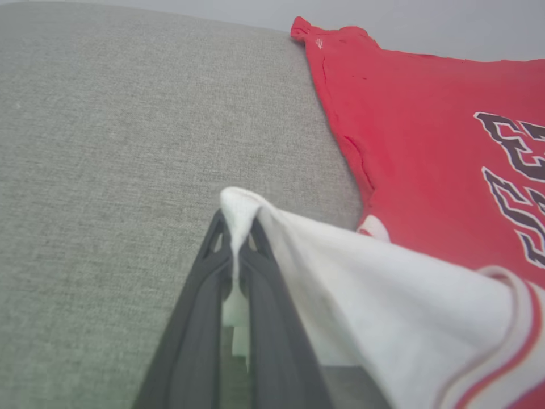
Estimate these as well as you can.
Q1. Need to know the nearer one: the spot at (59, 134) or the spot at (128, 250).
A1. Looks like the spot at (128, 250).

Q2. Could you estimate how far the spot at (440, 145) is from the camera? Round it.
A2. Looks like 21 cm.

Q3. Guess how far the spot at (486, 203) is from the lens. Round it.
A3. The spot at (486, 203) sits about 18 cm away.

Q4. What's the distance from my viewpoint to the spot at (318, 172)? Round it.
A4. 17 cm, roughly.

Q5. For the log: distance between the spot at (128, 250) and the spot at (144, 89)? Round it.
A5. It comes to 13 cm.

